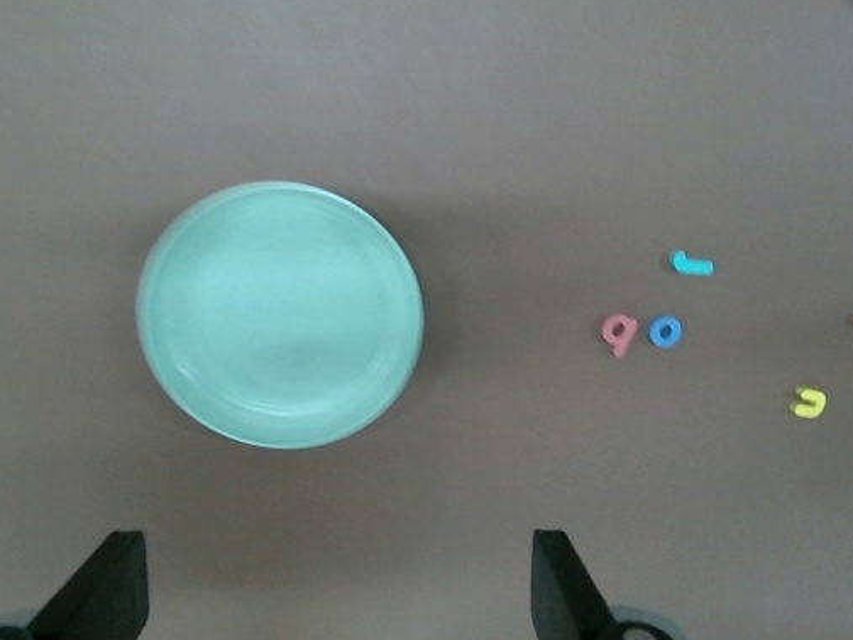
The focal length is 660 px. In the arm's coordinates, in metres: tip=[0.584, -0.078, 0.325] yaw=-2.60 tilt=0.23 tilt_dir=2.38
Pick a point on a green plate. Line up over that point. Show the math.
Green plate: pixel (281, 298)
Where the gripper would land: (339, 244)
Gap right in the image ~ -0.044 m
Gap up in the image ~ -0.039 m
Image right, in the arm's axes = (cos(yaw), sin(yaw)) = (cos(-2.60), sin(-2.60)) = (-0.857, -0.516)
Image up, in the arm's axes = (-sin(yaw), cos(yaw)) = (0.516, -0.857)
Move = gap right * image right + gap up * image up = -0.044 * (-0.857, -0.516) + (-0.039) * (0.516, -0.857) = (0.018, 0.056) m
Goal = tip + move = (0.584, -0.078) + (0.018, 0.056) = (0.602, -0.022) m
Length of the move = sqrt(0.018**2 + 0.056**2) = 0.059 m
Lined up already (within 0.02 m)? 0.059 >= 0.02, so no
